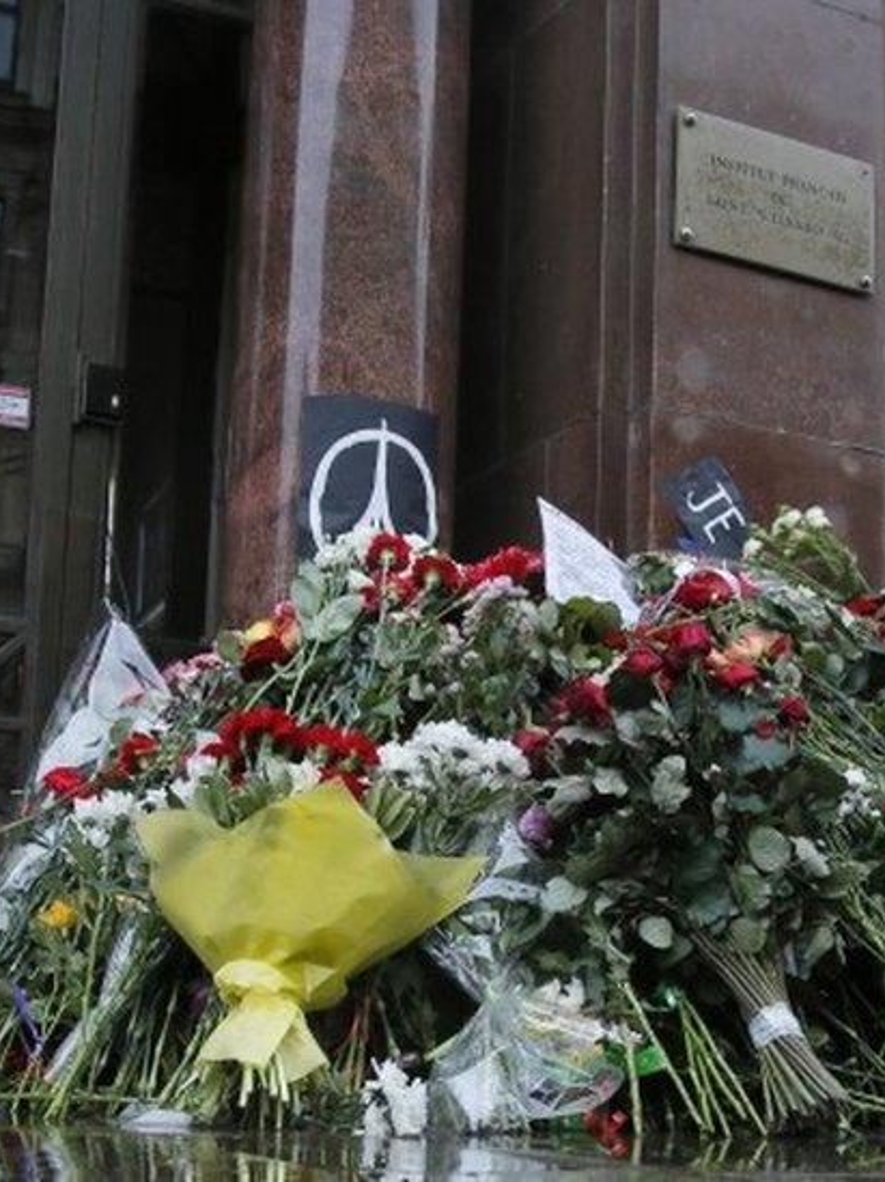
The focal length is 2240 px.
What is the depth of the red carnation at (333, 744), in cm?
344.1
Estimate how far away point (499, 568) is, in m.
3.922
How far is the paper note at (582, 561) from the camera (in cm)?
388.1
